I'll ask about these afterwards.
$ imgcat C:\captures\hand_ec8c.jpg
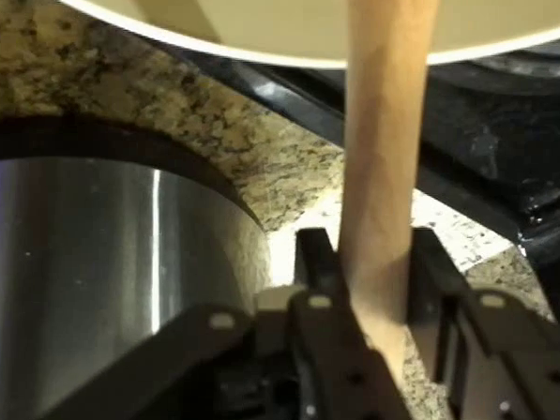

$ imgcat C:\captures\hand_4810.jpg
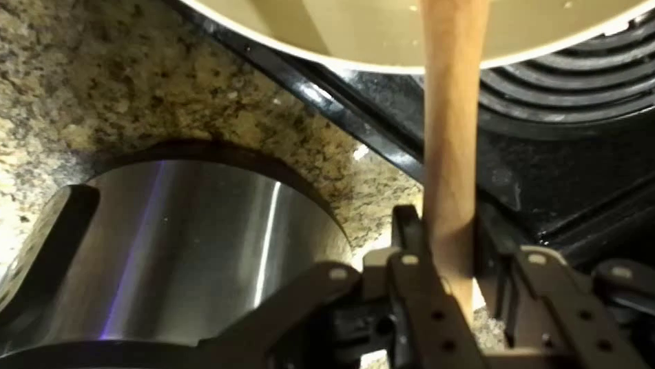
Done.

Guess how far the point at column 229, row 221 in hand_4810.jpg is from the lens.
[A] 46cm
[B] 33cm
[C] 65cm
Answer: [B]
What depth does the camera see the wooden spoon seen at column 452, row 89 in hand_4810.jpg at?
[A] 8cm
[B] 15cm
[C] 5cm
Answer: [B]
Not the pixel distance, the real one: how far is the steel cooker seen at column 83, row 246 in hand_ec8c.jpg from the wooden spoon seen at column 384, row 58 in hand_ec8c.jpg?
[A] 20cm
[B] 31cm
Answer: [A]
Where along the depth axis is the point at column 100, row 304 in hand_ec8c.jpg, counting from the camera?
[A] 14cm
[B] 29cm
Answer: [B]
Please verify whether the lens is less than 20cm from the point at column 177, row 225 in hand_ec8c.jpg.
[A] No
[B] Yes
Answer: [A]
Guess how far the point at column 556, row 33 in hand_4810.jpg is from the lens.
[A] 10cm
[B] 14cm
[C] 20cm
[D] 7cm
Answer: [C]
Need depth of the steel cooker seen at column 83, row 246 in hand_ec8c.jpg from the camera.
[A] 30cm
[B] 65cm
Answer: [A]
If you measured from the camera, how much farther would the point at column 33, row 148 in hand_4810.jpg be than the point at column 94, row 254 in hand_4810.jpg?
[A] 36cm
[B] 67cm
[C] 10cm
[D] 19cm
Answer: [C]
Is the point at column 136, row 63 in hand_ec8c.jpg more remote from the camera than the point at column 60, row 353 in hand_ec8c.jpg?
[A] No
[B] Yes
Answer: [B]
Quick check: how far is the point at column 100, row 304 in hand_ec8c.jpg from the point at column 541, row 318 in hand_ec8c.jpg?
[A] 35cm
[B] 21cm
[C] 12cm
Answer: [B]
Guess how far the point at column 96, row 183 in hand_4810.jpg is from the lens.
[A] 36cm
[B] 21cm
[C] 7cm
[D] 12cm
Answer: [A]
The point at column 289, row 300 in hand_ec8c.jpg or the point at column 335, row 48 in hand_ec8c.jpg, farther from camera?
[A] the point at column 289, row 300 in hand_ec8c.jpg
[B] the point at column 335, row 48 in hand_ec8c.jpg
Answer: [B]
